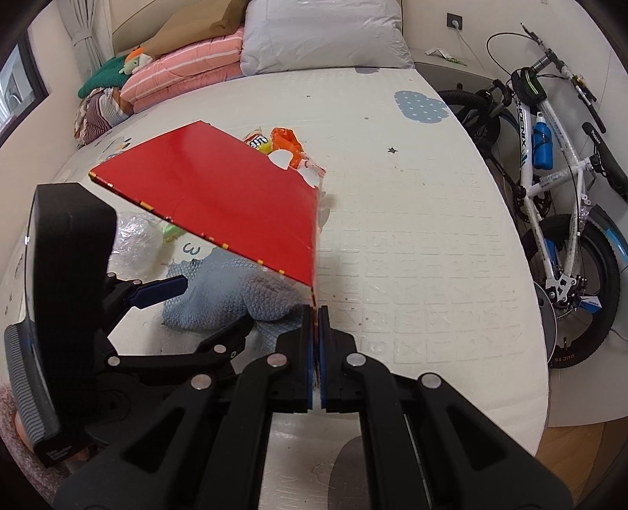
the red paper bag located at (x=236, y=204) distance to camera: 0.101 metres
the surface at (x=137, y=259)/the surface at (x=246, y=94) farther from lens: The surface at (x=246, y=94)
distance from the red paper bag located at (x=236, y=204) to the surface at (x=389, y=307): 0.141 metres
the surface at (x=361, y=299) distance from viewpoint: 0.191 metres
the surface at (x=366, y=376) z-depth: 0.069 metres
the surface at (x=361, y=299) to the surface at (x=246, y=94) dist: 0.566 metres
